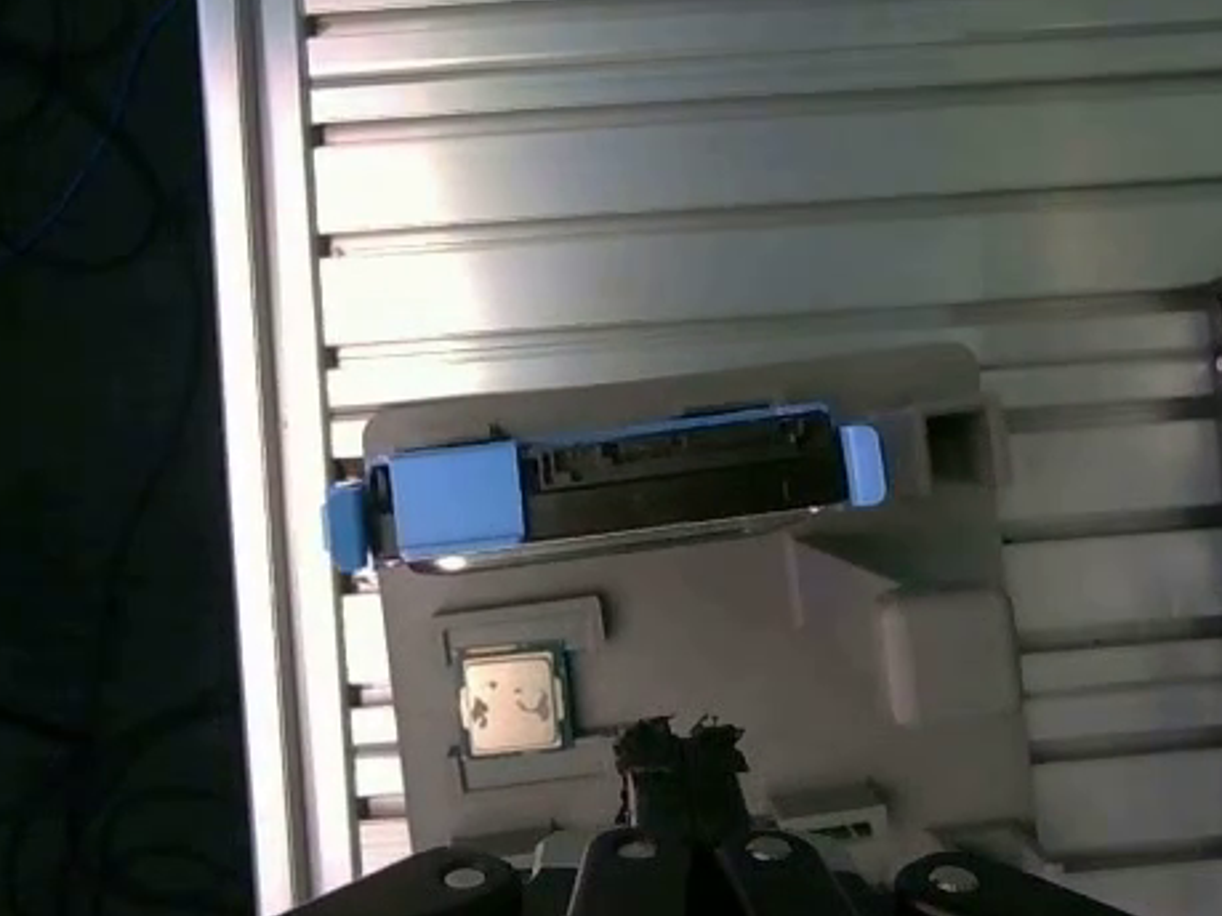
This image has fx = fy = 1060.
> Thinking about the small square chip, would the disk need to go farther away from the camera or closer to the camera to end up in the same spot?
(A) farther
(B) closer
(A) farther
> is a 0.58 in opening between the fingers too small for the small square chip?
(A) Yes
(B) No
(A) Yes
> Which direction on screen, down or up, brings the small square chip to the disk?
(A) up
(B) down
(A) up
